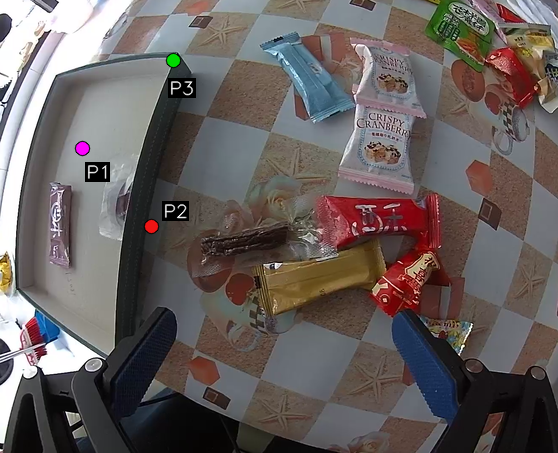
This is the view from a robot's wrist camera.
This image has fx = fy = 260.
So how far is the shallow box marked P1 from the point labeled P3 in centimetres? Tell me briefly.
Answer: Looks like 15.0 cm.
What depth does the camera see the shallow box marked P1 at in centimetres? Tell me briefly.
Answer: I'd say 22.6 cm.
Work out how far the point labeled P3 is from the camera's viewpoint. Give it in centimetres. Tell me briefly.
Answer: The camera is 18.1 cm from the point labeled P3.
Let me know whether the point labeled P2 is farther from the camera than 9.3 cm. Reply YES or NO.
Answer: YES
